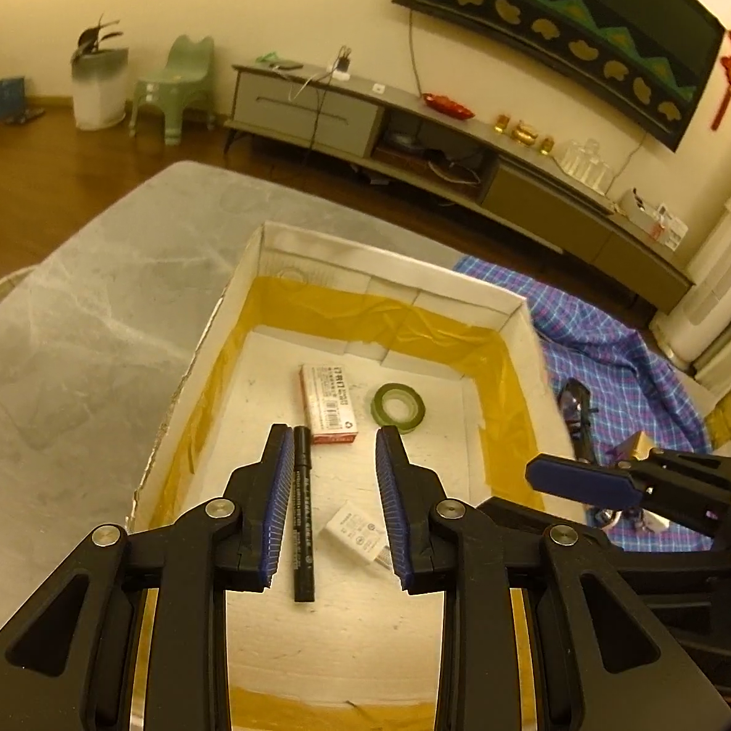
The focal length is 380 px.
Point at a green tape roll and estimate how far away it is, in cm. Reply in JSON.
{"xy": [388, 392], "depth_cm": 33.2}
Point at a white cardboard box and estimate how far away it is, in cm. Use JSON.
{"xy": [361, 646], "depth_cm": 19.5}
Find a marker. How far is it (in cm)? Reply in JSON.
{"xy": [309, 559], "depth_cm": 22.2}
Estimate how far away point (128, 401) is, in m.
0.28
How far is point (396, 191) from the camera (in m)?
1.62
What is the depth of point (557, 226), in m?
1.29
